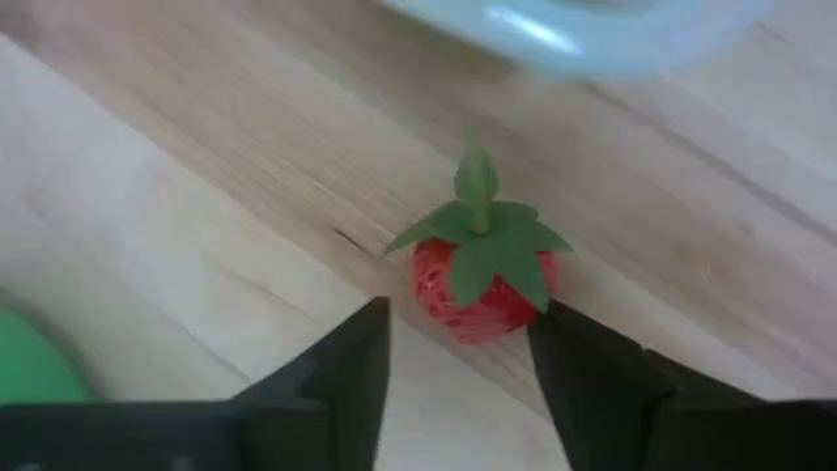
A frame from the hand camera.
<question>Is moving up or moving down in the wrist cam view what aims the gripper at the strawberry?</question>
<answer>up</answer>
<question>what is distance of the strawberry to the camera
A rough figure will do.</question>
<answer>approximately 88 millimetres</answer>
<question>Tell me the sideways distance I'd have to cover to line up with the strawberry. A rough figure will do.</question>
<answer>right 3 millimetres</answer>
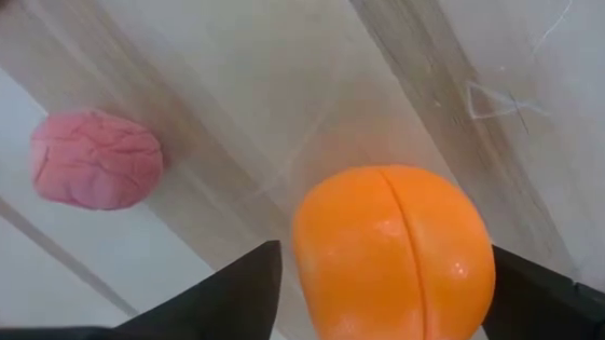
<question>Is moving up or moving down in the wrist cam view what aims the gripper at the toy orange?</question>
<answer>up</answer>
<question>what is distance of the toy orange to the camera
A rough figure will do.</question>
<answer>approximately 74 millimetres</answer>
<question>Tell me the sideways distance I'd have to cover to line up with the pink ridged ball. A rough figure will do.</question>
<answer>left 73 millimetres</answer>
